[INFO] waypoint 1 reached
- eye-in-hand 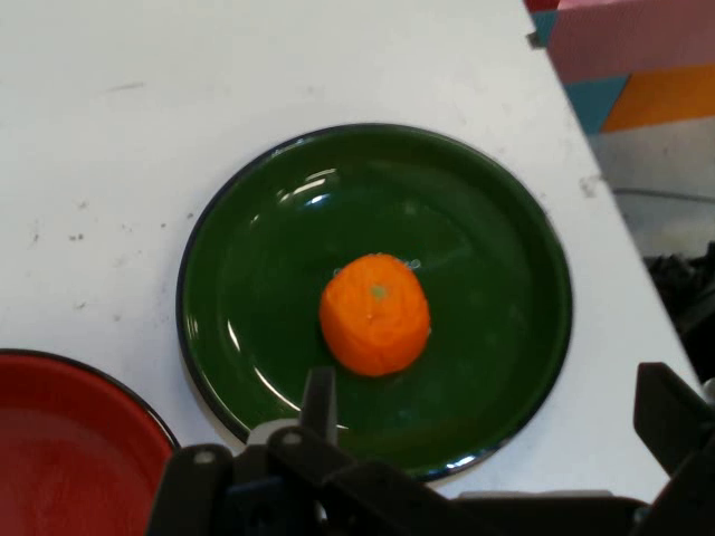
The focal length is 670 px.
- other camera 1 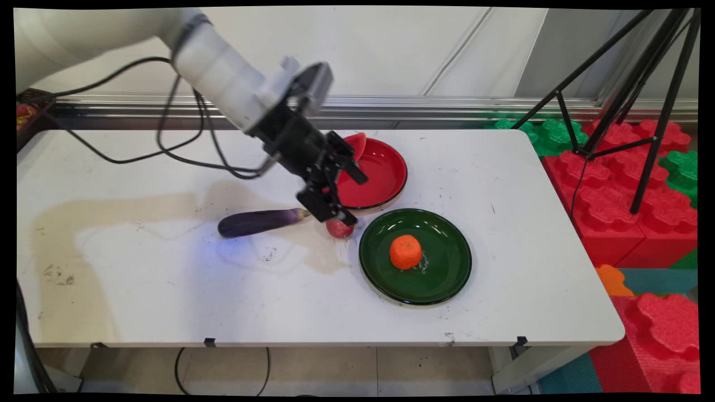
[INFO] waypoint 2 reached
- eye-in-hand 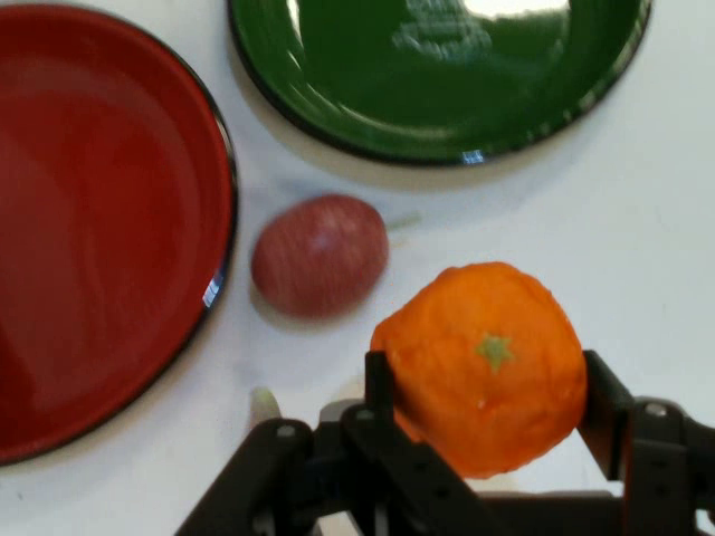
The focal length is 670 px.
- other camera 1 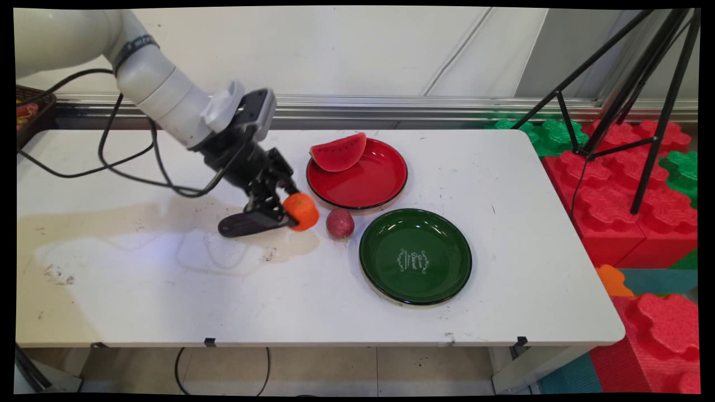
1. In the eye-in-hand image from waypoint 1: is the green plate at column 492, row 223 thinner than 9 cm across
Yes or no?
No
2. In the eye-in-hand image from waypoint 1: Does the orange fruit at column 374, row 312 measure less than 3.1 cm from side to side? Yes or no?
No
